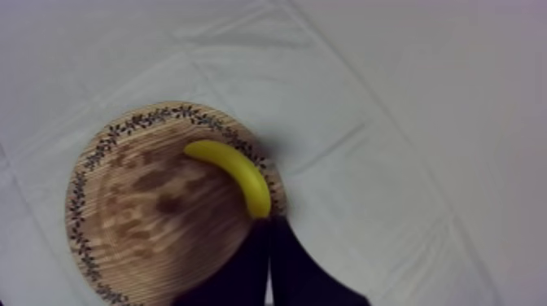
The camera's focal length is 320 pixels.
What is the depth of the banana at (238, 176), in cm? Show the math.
Real size ≈ 12.6 cm
Endpoints: (200, 140), (270, 207)
Size in pixels = sqrt((270 - 200)^2 + (207 - 140)^2) = 97 px
Distance = focal length * real size / size in pixels = 320 * 12.6 / 97 = 41.6 cm
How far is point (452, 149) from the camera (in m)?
0.45
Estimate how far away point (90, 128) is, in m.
0.39
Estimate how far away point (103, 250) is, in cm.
35.6
